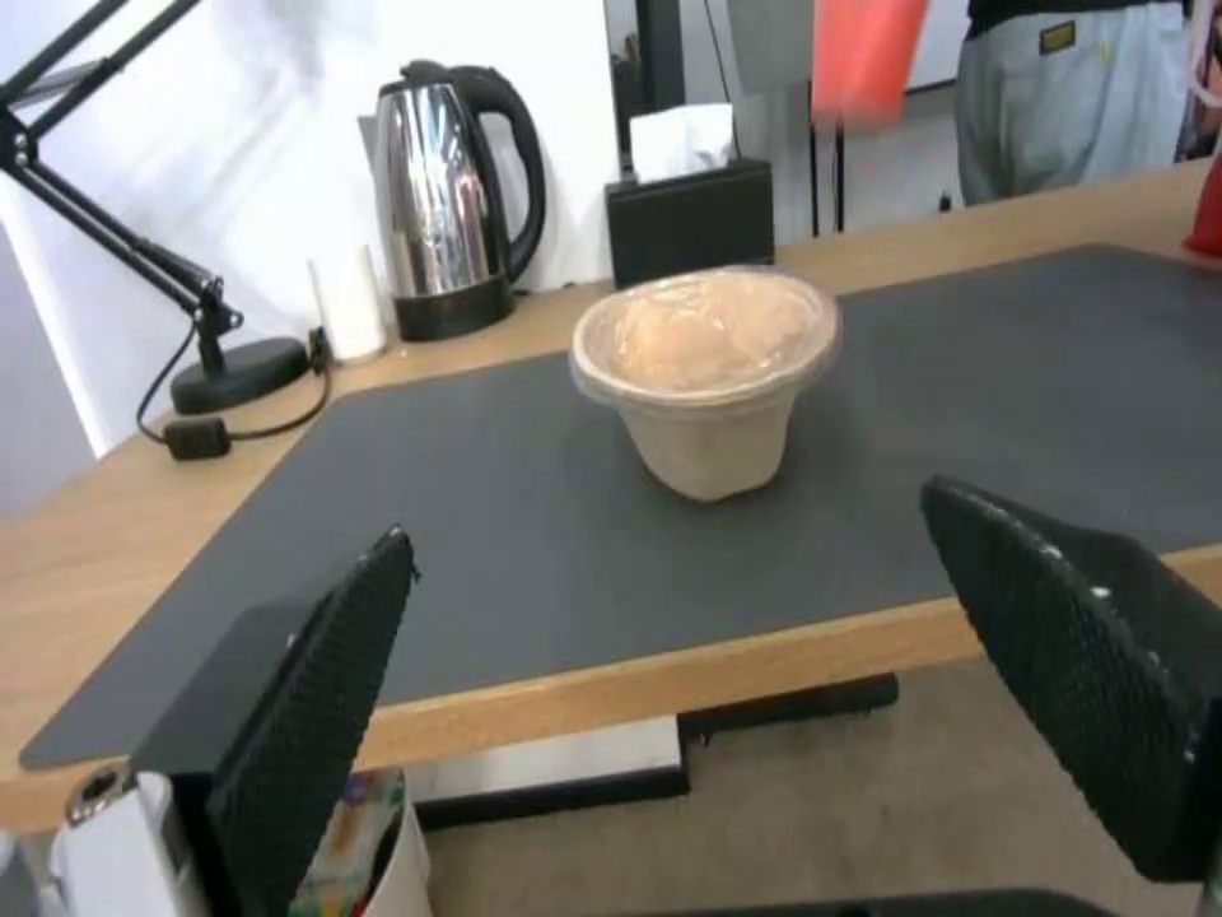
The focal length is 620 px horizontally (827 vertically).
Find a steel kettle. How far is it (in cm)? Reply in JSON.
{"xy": [456, 259], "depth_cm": 71.5}
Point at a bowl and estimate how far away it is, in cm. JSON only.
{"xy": [702, 358], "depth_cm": 41.2}
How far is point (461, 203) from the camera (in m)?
0.707
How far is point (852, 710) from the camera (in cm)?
139.3
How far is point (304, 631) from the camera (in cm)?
8.8
